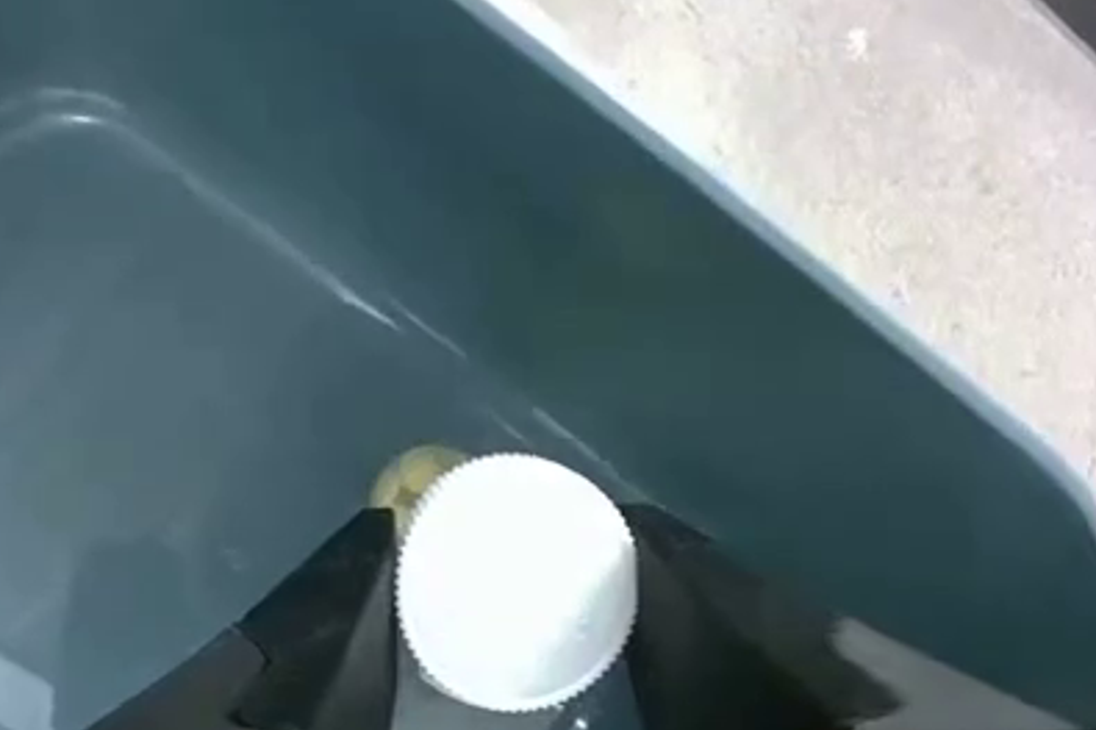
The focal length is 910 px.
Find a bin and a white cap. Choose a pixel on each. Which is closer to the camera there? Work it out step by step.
Bin: pixel (101, 215), depth ≈ 16.7 cm
White cap: pixel (514, 573), depth ≈ 9.9 cm
Depths: 9.9 < 16.7
Closer to the camera: white cap
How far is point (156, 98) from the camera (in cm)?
16.1
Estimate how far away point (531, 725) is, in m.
0.16
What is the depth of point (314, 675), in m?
0.07
